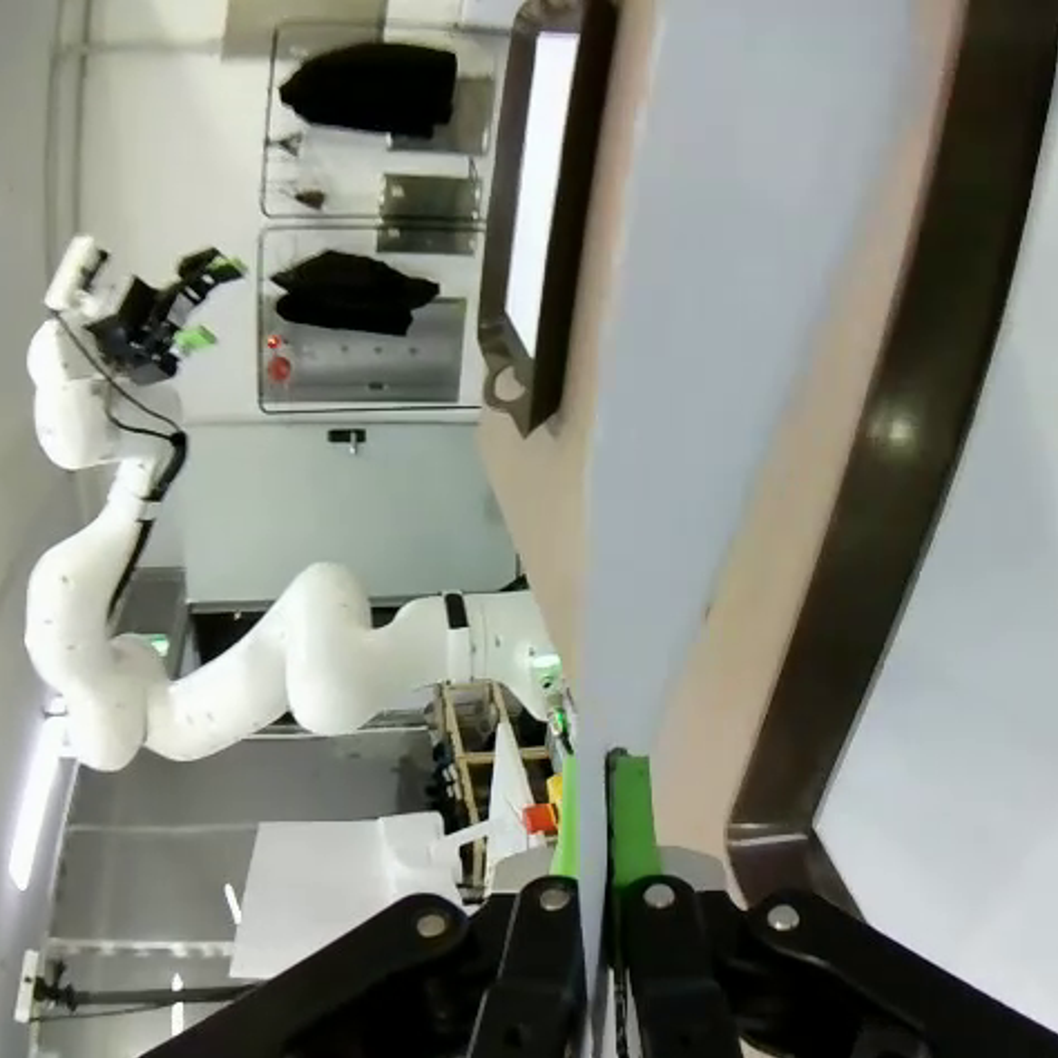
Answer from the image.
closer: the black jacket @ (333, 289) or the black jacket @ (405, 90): black jacket @ (405, 90)
